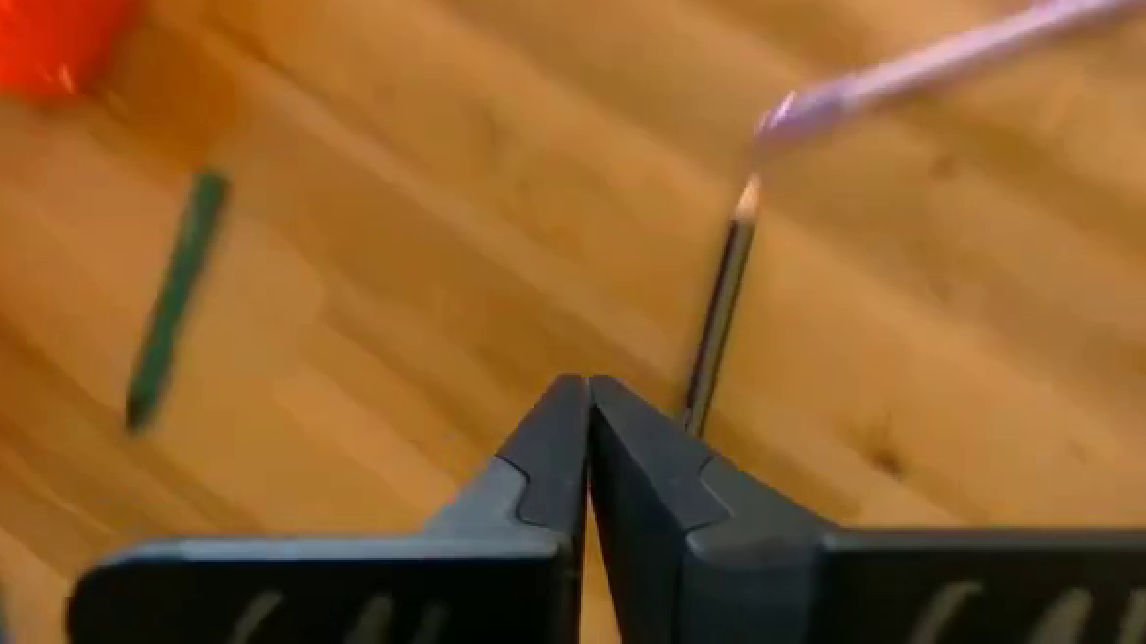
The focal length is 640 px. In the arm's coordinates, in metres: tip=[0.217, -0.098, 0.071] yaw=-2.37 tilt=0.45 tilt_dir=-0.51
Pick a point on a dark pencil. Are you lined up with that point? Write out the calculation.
Dark pencil: pixel (715, 321)
Spot straight below the gripper: (605, 374)
Error right in the picture: about 0.033 m
Error up in the picture: about 0.017 m
Picture right, in the arm's axes = (cos(yaw), sin(yaw)) = (cos(-2.37), sin(-2.37)) = (-0.717, -0.697)
Picture up, in the arm's axes = (-sin(yaw), cos(yaw)) = (0.697, -0.717)
Move = error right * picture right + error up * picture up = 0.033 * (-0.717, -0.697) + 0.017 * (0.697, -0.717) = (-0.012, -0.035) m
Goal = tip + move = (0.217, -0.098) + (-0.012, -0.035) = (0.205, -0.133) m
Length of the move = sqrt((-0.012)^2 + (-0.035)^2) = 0.037 m
Lined up (within 0.02 m)? 0.037 >= 0.02, so no
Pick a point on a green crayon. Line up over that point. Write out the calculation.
Green crayon: pixel (175, 291)
Spot straight below the gripper: (605, 374)
Error right in the picture: about -0.142 m
Error up in the picture: about 0.026 m
Picture right, in the arm's axes = (cos(yaw), sin(yaw)) = (cos(-2.37), sin(-2.37)) = (-0.717, -0.697)
Picture up, in the arm's axes = (-sin(yaw), cos(yaw)) = (0.697, -0.717)
Move = error right * picture right + error up * picture up = -0.142 * (-0.717, -0.697) + 0.026 * (0.697, -0.717) = (0.120, 0.080) m
Goal = tip + move = (0.217, -0.098) + (0.120, 0.080) = (0.337, -0.018) m
Length of the move = sqrt(0.120^2 + 0.080^2) = 0.144 m
Lined up to begin with (within 0.02 m)? 0.144 >= 0.02, so no
